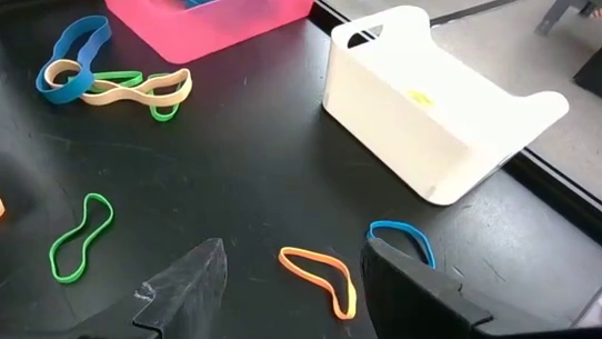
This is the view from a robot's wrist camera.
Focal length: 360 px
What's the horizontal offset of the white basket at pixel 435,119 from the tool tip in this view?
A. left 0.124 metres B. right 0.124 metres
B
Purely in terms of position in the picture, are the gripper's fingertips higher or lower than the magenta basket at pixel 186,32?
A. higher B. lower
B
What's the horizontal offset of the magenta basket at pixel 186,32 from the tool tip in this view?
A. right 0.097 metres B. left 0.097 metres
B
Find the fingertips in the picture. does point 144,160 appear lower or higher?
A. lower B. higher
B
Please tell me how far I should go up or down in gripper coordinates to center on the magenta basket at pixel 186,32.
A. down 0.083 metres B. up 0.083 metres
B
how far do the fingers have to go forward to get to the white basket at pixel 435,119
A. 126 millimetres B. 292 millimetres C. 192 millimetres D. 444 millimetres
C
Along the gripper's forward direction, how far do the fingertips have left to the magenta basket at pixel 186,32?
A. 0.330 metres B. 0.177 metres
A
